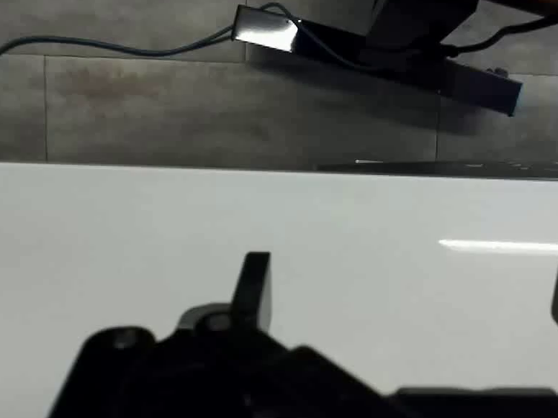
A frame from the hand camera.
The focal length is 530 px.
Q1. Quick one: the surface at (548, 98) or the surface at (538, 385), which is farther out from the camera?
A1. the surface at (548, 98)

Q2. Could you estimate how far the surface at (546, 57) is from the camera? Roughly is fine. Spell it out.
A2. one hundred nineteen centimetres

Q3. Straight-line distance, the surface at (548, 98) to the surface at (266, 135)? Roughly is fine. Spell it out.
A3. sixty-six centimetres

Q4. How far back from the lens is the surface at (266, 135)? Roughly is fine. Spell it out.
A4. one hundred twenty-one centimetres

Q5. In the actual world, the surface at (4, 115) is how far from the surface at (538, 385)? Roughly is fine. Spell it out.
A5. one hundred twenty-two centimetres

